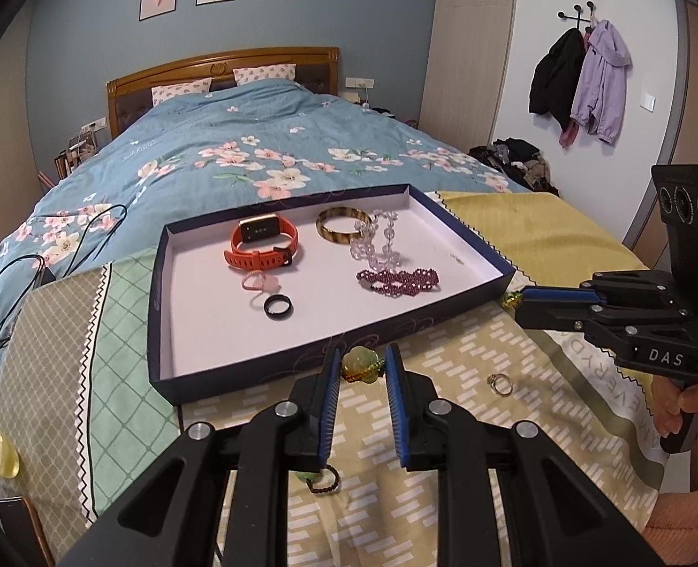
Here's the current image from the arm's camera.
Give me the depth of the spot at pixel <287, 430>. Say it as you would aloud.
seven centimetres

Figure out whether the spot at pixel <343, 449> or the spot at pixel <443, 119> is nearer the camera.
the spot at pixel <343, 449>

Distance from camera: which is greater, the spot at pixel <429, 351> or the spot at pixel <415, 472>?
the spot at pixel <429, 351>

